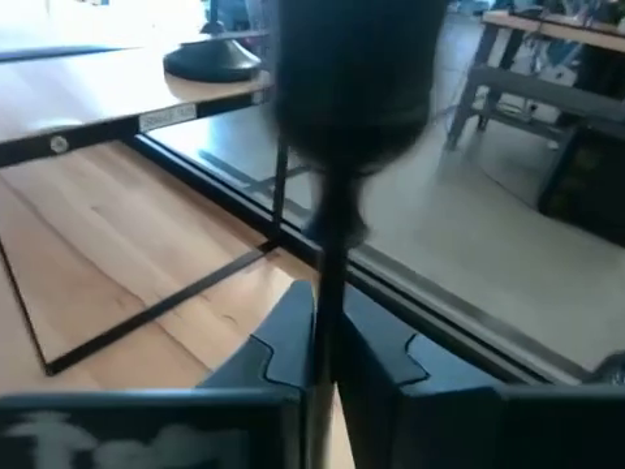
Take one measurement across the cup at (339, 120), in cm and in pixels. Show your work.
Actual size ≈ 2.6 cm
Edges: (273, 117), (425, 125)
Size in pixels = sqrt((425 - 273)^2 + (125 - 117)^2) = 152 px
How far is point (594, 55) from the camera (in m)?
2.365
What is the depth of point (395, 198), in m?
2.216
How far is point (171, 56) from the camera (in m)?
0.284
